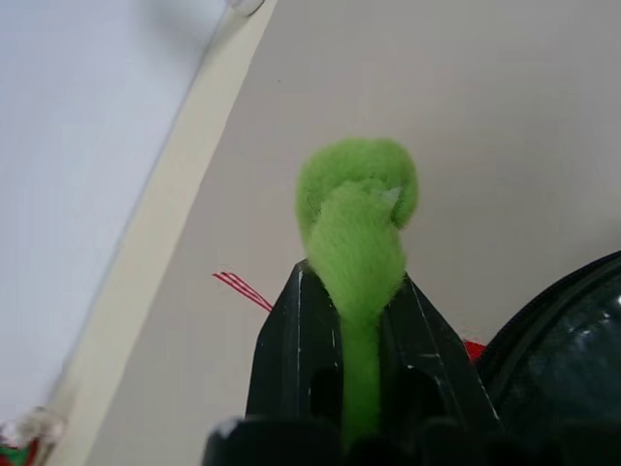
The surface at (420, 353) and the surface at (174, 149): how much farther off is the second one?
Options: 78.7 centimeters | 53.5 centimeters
53.5 centimeters
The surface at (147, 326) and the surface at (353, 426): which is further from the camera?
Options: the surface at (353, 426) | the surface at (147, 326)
the surface at (147, 326)
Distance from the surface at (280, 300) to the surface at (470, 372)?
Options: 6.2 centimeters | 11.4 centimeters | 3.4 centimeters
3.4 centimeters
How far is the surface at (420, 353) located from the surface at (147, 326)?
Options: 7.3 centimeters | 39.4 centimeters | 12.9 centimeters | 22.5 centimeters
39.4 centimeters
